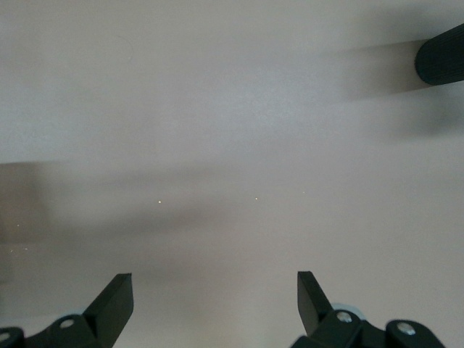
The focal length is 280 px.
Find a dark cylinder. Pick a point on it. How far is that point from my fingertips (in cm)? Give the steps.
Where the fingertips would meet: at (215, 277), depth: about 16.4 cm
Dark cylinder: at (440, 56), depth: about 50.1 cm
Forward = object depth - fingertip depth = 50.1 - 16.4 = 33.7 cm
Right of the fingertips: about 38.4 cm
Down from the fingertips: about -27.4 cm
Distance = sqrt(forward^2 + right^2 + down^2) = sqrt(33.7^2 + 38.4^2 + (-27.4)^2) = 58.0 cm
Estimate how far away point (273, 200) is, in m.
0.608
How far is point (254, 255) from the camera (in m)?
0.625
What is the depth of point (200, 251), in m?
0.621
